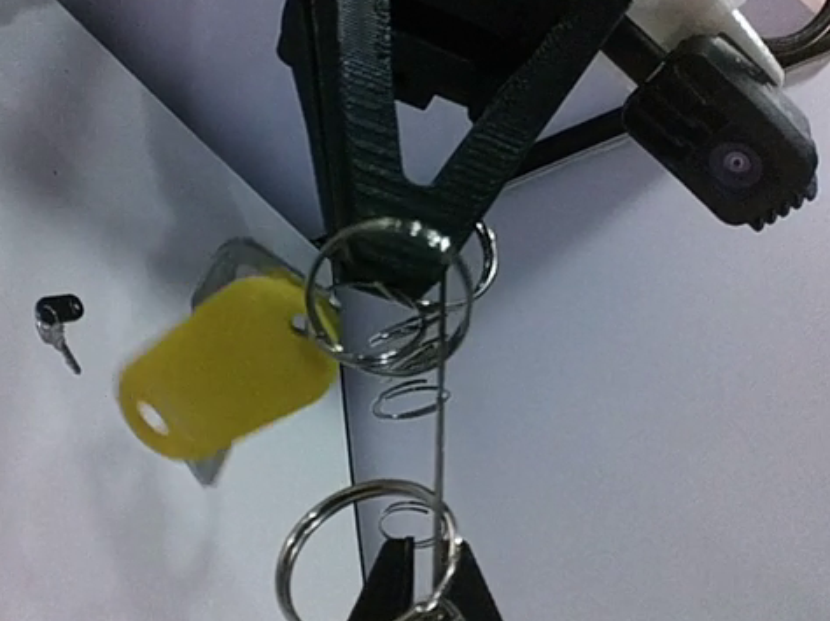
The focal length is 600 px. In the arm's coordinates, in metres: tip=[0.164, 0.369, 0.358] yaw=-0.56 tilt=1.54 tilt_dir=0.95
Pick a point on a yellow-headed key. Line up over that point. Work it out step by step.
Yellow-headed key: pixel (223, 371)
Going straight down, the gripper lands: left of the image
Offset right in the image ≈ -0.042 m, ignoring height (the point only appears right of the landing spot because of the viewpoint)
Offset up in the image ≈ 0.013 m
Image right, in the arm's axes = (cos(yaw), sin(yaw)) = (cos(-0.56), sin(-0.56)) = (0.847, -0.531)
Image up, in the arm's axes = (-sin(yaw), cos(yaw)) = (0.531, 0.847)
Move = offset right · image right + offset up · image up = -0.042 · (0.847, -0.531) + 0.013 · (0.531, 0.847) = (-0.029, 0.033) m
New position = tip + move = (0.164, 0.369) + (-0.029, 0.033) = (0.135, 0.402) m
Length of the move = √((-0.029)² + 0.033²) = 0.044 m
Lined up to begin with (within 0.02 m)? 0.044 ≥ 0.02, so no
